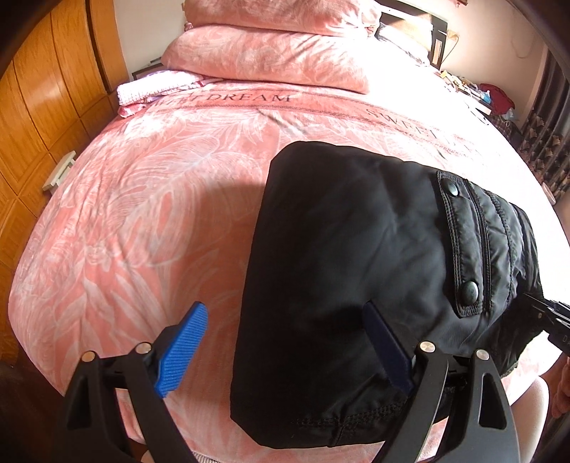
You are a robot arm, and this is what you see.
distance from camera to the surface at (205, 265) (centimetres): 21.2
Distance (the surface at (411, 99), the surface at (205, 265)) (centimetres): 76.4
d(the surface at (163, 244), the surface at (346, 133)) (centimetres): 33.7
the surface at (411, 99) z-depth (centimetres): 51.5
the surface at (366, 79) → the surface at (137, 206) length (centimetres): 59.2
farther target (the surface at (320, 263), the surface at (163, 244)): surface at (163, 244)
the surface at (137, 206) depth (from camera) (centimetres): 24.9
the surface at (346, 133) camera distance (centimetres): 34.3
